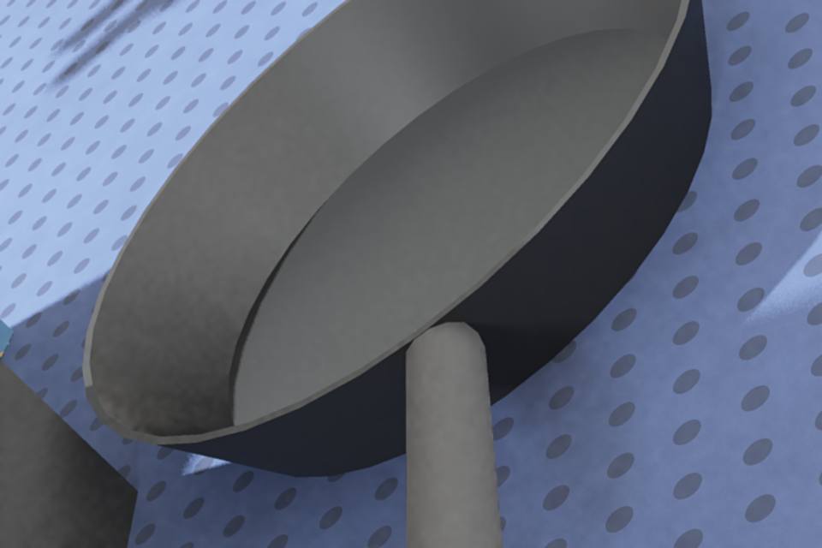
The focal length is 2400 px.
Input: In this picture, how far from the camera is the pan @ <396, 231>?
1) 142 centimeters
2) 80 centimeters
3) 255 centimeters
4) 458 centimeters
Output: 2) 80 centimeters
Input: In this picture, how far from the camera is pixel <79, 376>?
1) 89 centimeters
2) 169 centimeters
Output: 1) 89 centimeters
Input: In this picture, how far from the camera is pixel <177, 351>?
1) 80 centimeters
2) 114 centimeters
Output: 1) 80 centimeters
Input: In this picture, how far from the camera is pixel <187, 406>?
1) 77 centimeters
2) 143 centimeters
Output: 1) 77 centimeters
